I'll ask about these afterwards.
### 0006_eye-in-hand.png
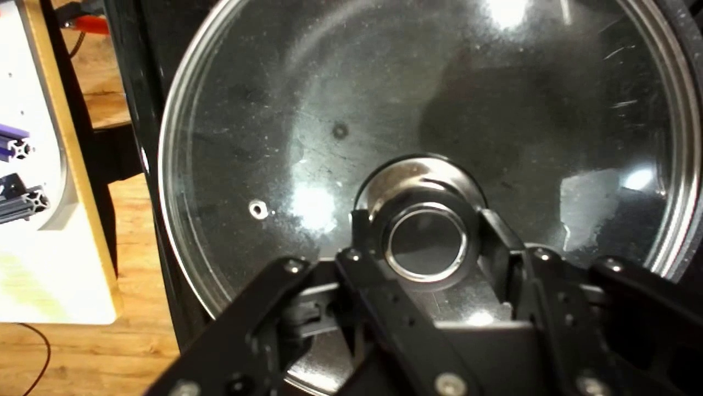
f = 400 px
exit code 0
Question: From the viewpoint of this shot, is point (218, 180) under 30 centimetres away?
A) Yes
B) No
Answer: A) Yes

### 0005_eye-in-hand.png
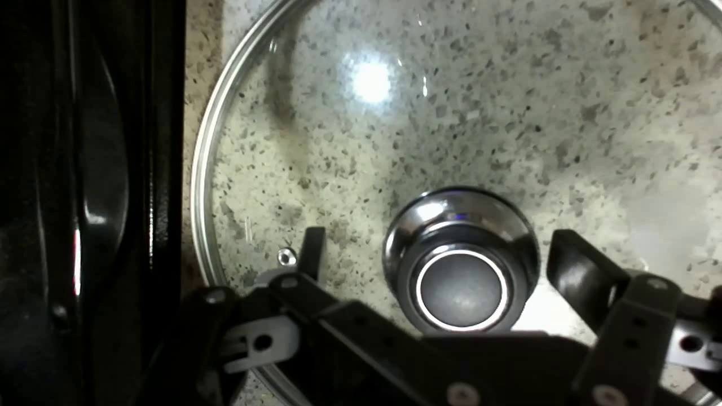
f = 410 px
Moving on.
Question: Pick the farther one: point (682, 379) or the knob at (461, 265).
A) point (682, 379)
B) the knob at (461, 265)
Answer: A) point (682, 379)

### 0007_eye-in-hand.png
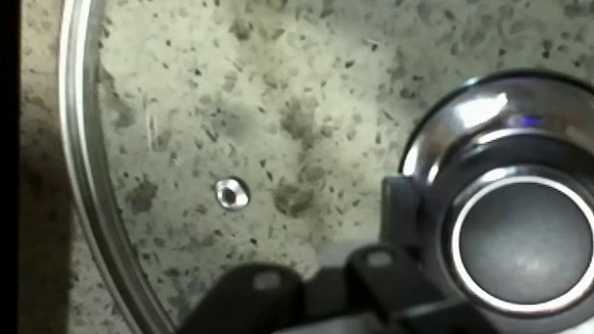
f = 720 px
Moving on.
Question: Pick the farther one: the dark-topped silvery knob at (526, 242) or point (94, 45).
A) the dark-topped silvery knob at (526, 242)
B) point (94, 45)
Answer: B) point (94, 45)

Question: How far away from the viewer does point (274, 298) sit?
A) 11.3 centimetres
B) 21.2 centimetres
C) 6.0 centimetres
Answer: A) 11.3 centimetres

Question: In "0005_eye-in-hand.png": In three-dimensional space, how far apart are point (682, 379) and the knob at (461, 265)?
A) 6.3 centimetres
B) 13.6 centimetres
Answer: B) 13.6 centimetres

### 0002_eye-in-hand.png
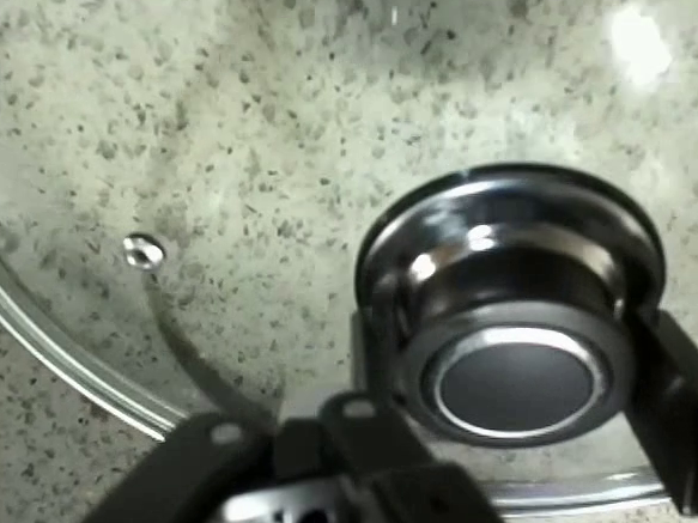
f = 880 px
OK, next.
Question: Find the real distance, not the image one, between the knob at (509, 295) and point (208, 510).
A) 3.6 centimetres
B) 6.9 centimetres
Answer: B) 6.9 centimetres

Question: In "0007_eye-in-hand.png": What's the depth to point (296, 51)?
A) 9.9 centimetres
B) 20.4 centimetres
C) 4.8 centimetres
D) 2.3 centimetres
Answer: B) 20.4 centimetres

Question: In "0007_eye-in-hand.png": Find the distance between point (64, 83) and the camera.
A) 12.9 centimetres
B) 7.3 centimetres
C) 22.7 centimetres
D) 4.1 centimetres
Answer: C) 22.7 centimetres

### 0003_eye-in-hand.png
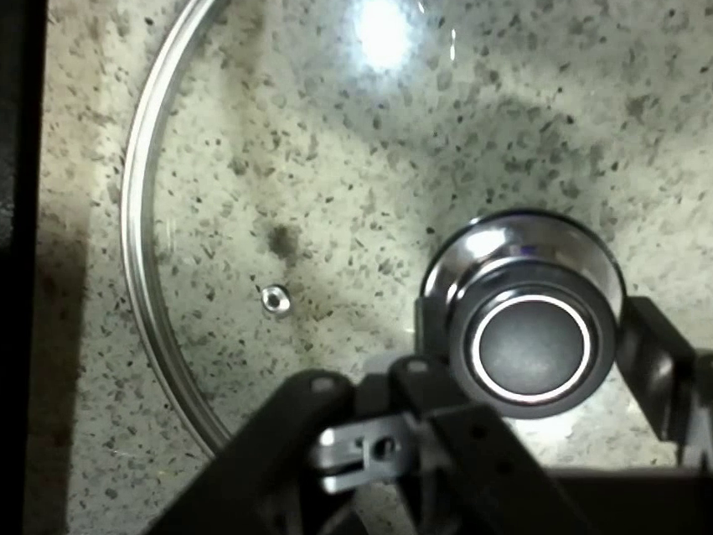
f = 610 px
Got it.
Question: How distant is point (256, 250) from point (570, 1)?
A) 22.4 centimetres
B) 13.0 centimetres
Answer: B) 13.0 centimetres

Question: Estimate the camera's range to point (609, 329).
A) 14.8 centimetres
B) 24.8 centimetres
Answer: A) 14.8 centimetres

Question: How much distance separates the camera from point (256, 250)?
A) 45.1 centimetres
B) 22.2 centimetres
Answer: B) 22.2 centimetres

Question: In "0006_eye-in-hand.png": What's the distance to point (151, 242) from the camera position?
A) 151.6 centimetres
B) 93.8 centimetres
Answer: A) 151.6 centimetres

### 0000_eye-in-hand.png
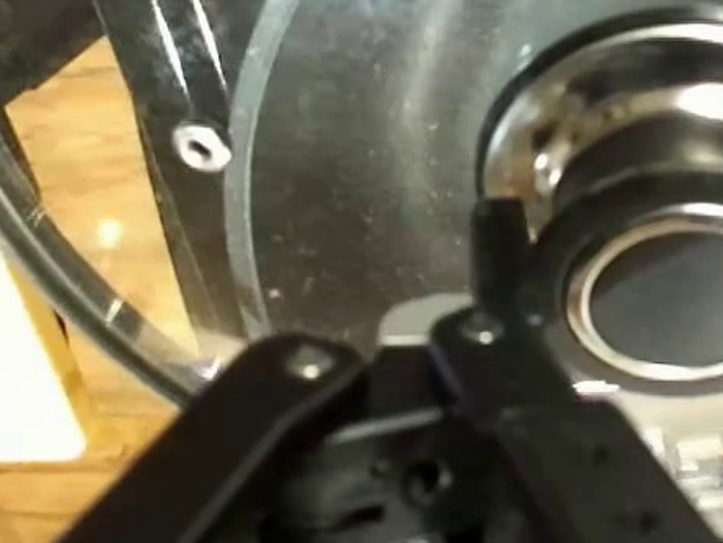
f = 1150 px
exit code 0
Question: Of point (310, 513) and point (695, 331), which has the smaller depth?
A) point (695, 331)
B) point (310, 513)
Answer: B) point (310, 513)

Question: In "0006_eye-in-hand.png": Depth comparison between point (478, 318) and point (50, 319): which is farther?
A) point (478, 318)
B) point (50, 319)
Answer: B) point (50, 319)

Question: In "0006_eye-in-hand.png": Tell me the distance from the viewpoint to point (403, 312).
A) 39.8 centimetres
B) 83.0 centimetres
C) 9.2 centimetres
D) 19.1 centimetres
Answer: C) 9.2 centimetres

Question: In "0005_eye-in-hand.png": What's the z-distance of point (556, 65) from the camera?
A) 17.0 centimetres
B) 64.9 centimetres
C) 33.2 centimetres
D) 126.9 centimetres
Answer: A) 17.0 centimetres

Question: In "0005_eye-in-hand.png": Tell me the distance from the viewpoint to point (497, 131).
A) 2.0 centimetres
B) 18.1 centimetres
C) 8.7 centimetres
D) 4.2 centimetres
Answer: B) 18.1 centimetres

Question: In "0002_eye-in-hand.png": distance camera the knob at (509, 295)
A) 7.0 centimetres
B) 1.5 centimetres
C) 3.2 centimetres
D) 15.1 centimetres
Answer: D) 15.1 centimetres

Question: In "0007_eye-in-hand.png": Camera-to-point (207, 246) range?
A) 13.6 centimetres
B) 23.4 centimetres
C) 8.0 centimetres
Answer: B) 23.4 centimetres

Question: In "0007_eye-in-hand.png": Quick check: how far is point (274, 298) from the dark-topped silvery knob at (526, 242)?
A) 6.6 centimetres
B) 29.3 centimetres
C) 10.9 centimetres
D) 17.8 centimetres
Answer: A) 6.6 centimetres

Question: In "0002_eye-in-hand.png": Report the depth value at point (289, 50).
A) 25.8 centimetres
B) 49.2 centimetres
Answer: A) 25.8 centimetres

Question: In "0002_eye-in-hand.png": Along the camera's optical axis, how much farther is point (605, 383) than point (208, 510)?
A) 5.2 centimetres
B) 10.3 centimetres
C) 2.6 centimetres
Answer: A) 5.2 centimetres

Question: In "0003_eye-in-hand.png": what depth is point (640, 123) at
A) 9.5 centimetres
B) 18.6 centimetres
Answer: B) 18.6 centimetres

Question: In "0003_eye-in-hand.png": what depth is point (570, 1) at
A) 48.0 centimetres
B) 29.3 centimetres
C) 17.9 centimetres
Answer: C) 17.9 centimetres

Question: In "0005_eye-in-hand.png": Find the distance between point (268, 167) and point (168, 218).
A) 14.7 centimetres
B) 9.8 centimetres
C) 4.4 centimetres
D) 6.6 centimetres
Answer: D) 6.6 centimetres

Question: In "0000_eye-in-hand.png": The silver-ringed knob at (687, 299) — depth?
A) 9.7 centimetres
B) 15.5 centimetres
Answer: B) 15.5 centimetres

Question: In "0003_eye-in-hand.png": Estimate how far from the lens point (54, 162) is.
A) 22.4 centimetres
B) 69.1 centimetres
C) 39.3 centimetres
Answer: A) 22.4 centimetres

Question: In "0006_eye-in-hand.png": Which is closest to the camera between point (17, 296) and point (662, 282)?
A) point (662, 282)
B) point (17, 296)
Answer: A) point (662, 282)

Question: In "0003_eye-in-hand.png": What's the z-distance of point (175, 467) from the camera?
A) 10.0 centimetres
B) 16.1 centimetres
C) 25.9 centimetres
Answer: C) 25.9 centimetres

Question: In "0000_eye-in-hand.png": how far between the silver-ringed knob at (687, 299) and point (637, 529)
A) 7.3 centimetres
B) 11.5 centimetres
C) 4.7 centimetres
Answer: A) 7.3 centimetres

